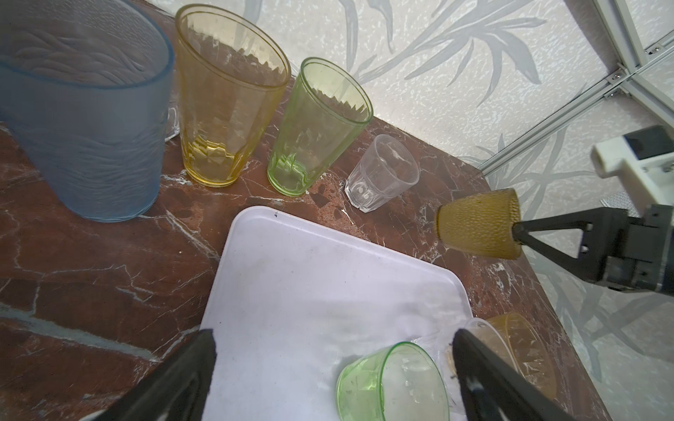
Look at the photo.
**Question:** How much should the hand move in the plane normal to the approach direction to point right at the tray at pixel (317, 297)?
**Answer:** 2.0 cm to the left / 11.5 cm down

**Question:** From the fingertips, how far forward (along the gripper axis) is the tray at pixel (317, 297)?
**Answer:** 13.3 cm

